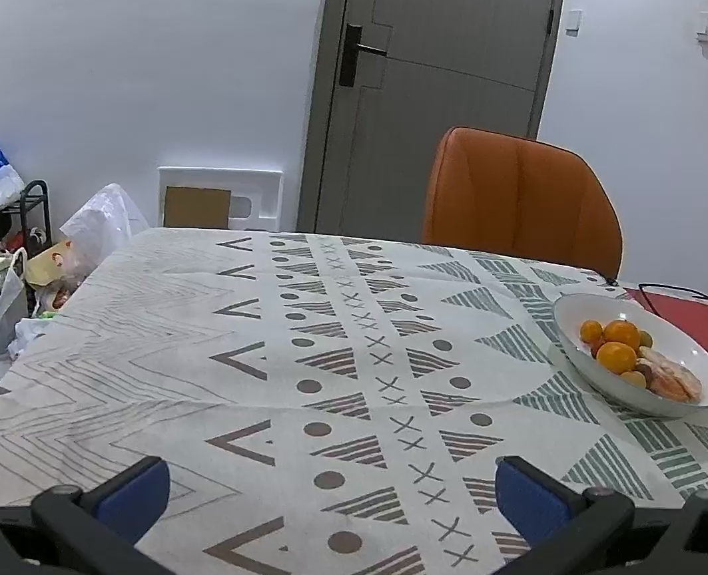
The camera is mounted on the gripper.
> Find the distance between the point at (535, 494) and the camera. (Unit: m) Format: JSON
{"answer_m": 0.11}
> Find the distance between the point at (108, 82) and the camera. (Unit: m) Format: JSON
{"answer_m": 1.54}
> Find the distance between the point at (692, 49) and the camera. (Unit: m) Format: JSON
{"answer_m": 0.99}
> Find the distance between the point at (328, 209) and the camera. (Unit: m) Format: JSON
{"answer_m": 1.88}
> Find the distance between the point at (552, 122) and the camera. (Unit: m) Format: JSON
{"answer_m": 1.74}
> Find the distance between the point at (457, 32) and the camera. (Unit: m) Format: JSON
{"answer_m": 1.65}
